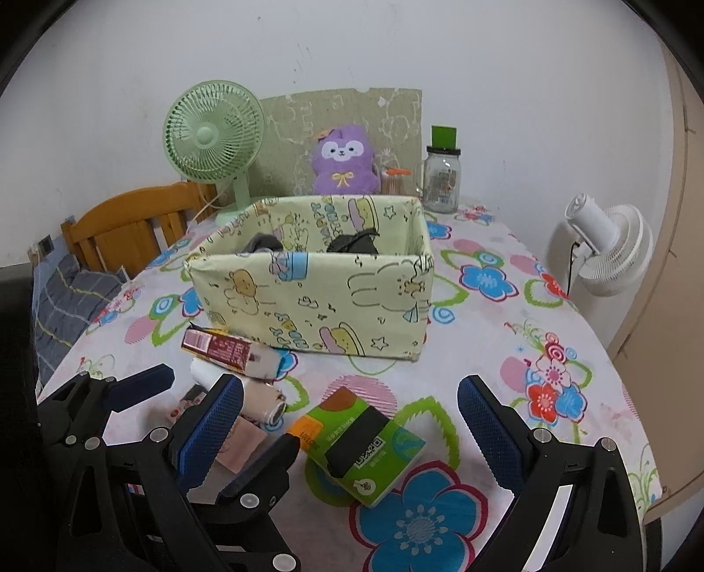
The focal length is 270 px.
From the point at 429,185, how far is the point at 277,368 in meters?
0.47

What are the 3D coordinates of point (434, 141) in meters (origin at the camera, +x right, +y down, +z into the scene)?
(0.168, -0.318, 0.454)

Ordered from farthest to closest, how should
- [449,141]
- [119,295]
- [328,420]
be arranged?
1. [449,141]
2. [119,295]
3. [328,420]

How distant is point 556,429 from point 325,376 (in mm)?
198

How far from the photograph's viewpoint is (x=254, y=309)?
207 mm

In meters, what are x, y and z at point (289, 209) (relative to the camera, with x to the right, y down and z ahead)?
(-0.072, -0.111, 0.307)

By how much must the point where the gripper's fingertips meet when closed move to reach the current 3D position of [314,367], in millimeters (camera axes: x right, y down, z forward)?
(-31, 19, 95)

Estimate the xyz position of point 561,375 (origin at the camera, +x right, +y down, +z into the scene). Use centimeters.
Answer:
(19.6, 6.8, 18.8)

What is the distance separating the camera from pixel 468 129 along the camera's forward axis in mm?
520

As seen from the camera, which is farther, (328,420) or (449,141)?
(449,141)

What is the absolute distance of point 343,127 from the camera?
54.6cm

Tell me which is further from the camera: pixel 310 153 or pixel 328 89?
pixel 310 153

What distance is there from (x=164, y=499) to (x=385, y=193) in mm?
622

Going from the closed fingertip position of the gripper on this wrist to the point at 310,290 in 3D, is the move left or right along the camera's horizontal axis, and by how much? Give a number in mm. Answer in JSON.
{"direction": "left", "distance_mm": 29}

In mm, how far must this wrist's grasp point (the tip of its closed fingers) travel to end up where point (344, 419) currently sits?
47

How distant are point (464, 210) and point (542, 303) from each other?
1.108ft

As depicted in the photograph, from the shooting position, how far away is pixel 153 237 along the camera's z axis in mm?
738

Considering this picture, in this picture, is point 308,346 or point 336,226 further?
point 336,226

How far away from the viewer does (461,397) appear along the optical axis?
0.351ft

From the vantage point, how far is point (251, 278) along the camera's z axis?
0.19 m

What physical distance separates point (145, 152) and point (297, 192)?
0.54 m

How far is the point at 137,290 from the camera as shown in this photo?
34.5 centimetres

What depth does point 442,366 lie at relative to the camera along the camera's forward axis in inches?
8.47

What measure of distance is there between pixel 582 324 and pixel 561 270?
657 millimetres

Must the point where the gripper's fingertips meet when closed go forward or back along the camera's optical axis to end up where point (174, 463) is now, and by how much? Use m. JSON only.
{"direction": "back", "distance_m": 0.073}

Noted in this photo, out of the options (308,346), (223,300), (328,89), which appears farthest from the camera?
(328,89)

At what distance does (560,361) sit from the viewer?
20.0cm
